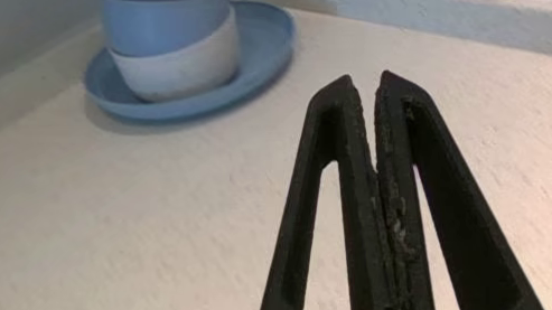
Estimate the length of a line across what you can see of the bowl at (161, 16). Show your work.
Actual size ≈ 10.2 cm
Edge pixels: (102, 22), (230, 10)
Size in pixels = √((230 − 102)² + (22 − 10)²) = 129 px
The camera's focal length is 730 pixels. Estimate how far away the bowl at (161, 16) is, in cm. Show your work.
Depth = focal length × actual size ÷ size in pixels = 730 × 10.2 ÷ 129 = 57.7 cm
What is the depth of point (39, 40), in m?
0.70
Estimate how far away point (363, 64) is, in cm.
61.7
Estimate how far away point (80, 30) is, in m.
0.72
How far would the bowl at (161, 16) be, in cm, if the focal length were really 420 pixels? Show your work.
Depth = focal length × actual size ÷ size in pixels = 420 × 10.2 ÷ 129 = 33.2 cm
